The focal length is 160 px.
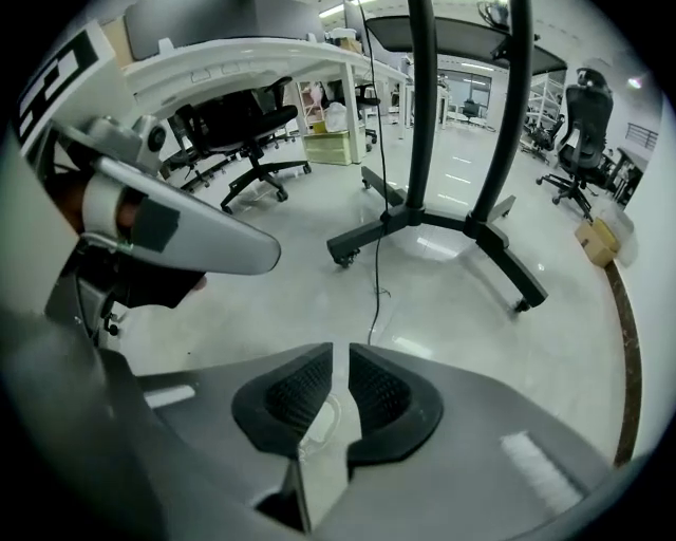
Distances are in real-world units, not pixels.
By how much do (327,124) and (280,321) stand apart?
1.171 m

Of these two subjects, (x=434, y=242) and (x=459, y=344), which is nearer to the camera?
(x=459, y=344)

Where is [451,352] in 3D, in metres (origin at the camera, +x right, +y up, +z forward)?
(0.249, -0.191, 0.293)

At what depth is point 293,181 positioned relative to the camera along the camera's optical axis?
97.8 centimetres

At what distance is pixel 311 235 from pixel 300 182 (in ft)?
1.888

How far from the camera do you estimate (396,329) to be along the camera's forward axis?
34.8 cm

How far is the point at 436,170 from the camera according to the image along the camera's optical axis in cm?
89.7

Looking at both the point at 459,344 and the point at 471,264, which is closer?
the point at 459,344

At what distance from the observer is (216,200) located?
42.09 inches

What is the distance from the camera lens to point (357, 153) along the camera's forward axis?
967 millimetres

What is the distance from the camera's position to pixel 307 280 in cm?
46.4

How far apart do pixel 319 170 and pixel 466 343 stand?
4.025ft

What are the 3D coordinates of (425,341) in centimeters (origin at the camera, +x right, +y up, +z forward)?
(19.1, -16.9, 31.9)

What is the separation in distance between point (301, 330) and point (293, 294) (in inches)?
4.35

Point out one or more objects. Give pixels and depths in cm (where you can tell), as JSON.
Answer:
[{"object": "stand", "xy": [419, 208], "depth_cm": 40.5}, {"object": "cable", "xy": [385, 217]}, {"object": "cardboard box", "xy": [596, 240]}]

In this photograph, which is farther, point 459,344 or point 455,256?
point 455,256

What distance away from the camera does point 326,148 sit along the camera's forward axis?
3.285ft

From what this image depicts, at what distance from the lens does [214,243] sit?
0.060 metres
